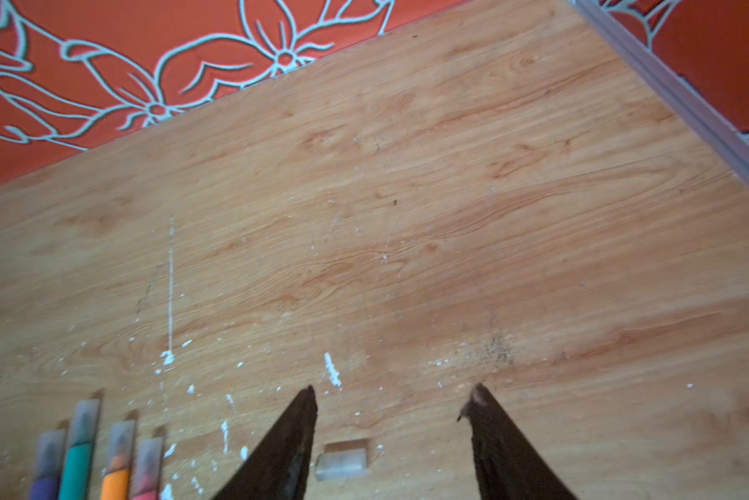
Q: Moving the gripper left: does that take it away from the orange pen at pixel x=121, y=436? Reply YES or NO.
A: NO
Q: With respect to the orange pen at pixel x=121, y=436, what is the relative position of the teal pen at pixel x=85, y=420 along the camera's left/right, up/down and forward/back axes? (Unit: cm)
A: 4.6 left, 0.5 up and 1.3 forward
